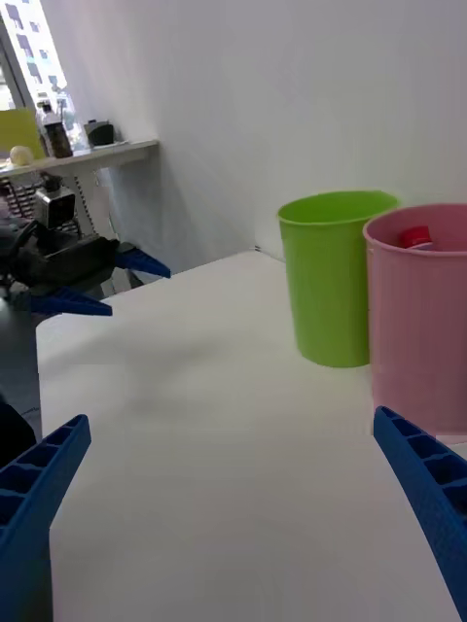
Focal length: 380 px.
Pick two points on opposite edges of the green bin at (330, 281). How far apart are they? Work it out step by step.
Physical size ≈ 26.7 cm
Edge pixels: (338, 191), (338, 366)
Apparent size = 366 − 191 = 175 px
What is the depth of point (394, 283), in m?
0.37
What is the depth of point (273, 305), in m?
0.77
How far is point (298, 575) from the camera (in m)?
0.33
